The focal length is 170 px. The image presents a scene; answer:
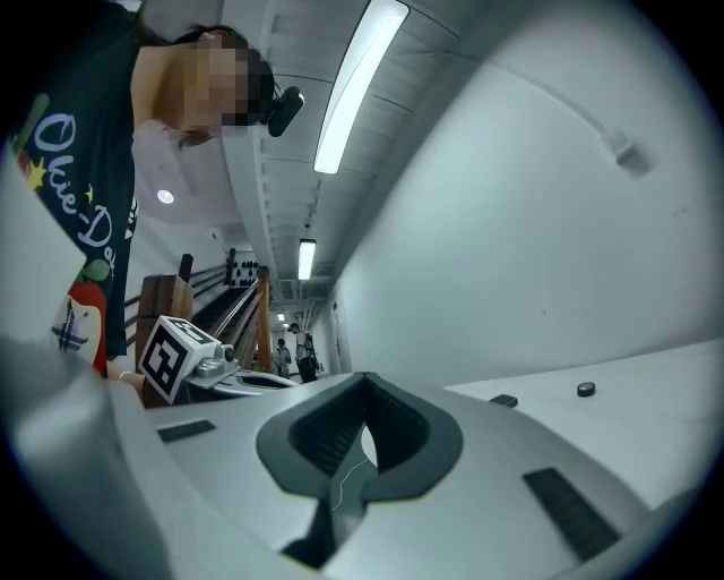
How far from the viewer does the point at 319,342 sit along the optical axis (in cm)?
459.1

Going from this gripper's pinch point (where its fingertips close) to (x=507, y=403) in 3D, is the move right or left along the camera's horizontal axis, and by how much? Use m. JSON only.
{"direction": "right", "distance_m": 0.381}

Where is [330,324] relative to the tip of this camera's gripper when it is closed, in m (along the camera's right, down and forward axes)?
(-0.819, 0.756, 3.636)

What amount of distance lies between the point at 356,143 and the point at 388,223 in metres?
0.806

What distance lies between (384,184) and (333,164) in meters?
0.564

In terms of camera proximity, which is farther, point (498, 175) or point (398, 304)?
point (398, 304)

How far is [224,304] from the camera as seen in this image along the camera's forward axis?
3107 mm

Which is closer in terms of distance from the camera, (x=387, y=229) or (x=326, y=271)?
(x=387, y=229)

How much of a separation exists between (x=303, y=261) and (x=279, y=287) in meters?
1.560

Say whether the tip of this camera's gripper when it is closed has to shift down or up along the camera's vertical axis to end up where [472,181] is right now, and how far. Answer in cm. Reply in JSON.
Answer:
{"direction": "up", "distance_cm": 57.9}

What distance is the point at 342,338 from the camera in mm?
3006

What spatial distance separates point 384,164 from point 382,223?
1.990ft

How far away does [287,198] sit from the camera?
173.5 centimetres

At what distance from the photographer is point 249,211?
1.469 m

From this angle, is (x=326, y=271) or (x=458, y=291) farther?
(x=326, y=271)

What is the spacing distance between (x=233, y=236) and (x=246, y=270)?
156.4 centimetres

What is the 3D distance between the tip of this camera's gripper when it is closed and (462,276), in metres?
0.861

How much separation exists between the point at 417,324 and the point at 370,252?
981 mm

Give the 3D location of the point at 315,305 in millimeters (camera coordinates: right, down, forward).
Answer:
(-1382, 441, 4364)

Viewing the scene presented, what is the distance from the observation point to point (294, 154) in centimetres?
126.5

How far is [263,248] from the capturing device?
84.26 inches

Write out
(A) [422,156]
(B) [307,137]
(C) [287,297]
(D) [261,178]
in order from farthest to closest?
(C) [287,297]
(D) [261,178]
(B) [307,137]
(A) [422,156]

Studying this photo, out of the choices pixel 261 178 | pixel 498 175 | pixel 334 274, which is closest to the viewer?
pixel 498 175

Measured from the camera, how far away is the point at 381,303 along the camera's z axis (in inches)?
63.56

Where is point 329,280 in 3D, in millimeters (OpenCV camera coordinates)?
(-815, -173, 3614)

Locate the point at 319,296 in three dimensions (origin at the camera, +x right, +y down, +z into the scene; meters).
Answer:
(-1.236, 0.200, 4.294)

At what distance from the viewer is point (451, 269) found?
2.847 feet
